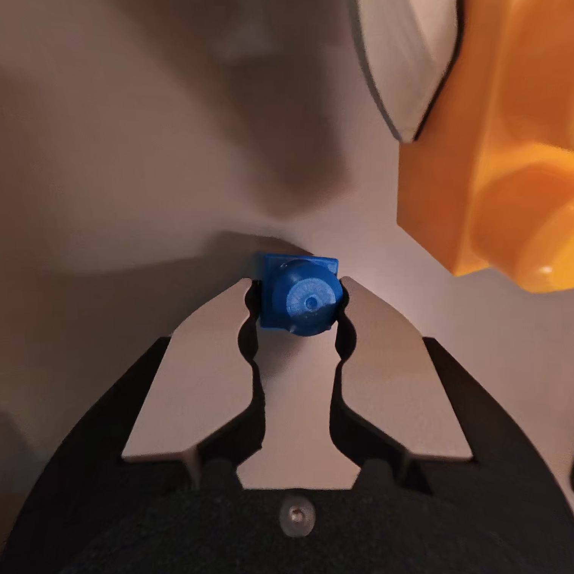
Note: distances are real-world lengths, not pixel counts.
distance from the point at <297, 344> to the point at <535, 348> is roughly seventeen centimetres
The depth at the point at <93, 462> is six centimetres.
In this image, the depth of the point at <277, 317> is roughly eleven centimetres.
